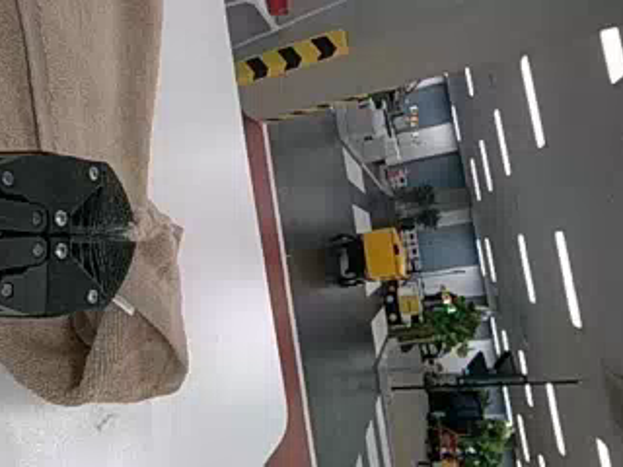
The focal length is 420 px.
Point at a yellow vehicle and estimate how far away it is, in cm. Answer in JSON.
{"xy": [372, 253], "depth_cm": 466.5}
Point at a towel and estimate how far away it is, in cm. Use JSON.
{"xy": [39, 69], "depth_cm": 26.4}
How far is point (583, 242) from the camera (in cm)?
475.8
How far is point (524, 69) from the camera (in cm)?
569.6
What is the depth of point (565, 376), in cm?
630.2
